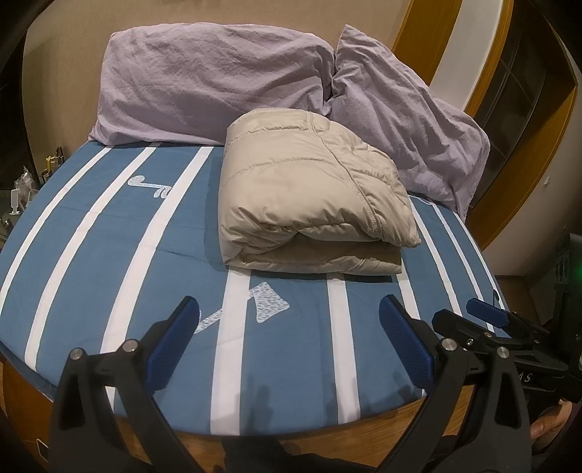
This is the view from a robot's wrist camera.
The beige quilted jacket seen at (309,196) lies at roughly two hundred twenty-eight millimetres from the camera.
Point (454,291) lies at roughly three hundred fifty-three millimetres from the camera.
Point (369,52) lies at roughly three hundred seventy-four millimetres from the camera.
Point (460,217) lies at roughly six hundred thirty-one millimetres from the camera.
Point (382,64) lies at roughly three hundred eighty-five millimetres from the camera.
